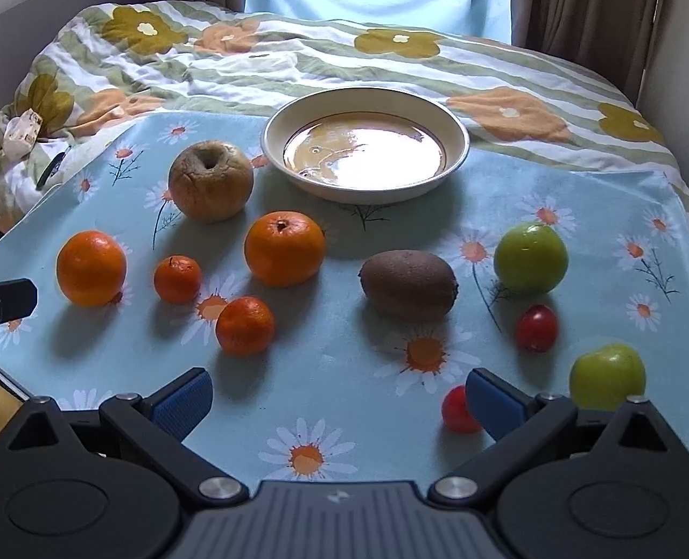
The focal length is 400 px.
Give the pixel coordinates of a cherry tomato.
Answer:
(458,410)

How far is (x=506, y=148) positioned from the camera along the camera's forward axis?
71.5cm

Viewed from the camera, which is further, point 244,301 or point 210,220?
point 210,220

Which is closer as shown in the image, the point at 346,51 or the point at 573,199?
the point at 573,199

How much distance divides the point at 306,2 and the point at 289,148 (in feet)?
4.80

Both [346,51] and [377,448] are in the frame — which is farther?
[346,51]

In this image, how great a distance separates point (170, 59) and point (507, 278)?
47.57 inches

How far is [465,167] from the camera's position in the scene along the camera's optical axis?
1.255ft

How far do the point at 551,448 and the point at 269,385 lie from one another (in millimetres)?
199

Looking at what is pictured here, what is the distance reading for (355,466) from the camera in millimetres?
212

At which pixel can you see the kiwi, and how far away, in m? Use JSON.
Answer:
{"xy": [407, 284], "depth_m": 0.257}

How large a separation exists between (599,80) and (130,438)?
1480 millimetres

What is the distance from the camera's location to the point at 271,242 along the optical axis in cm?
26.8

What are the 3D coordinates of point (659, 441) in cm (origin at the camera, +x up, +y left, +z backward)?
(-3.5, -6.9, -6.2)

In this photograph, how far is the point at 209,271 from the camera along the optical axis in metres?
0.30

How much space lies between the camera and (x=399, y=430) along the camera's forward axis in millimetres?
226

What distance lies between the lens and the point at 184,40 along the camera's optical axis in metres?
1.13

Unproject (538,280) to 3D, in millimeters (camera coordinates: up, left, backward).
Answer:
(-1, -135, -257)

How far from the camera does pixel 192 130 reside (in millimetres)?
445
